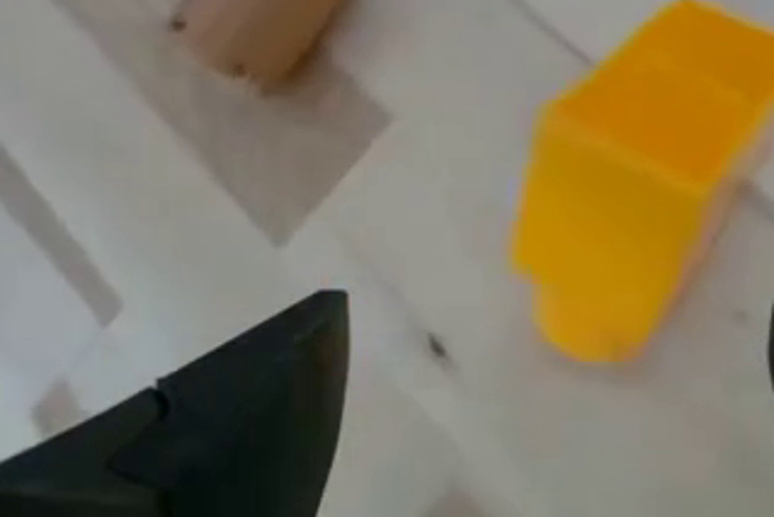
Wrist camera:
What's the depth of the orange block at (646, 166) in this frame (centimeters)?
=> 13.6 cm.
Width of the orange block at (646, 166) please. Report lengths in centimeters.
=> 3.5 cm.
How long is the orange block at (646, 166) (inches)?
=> 3.1 in.
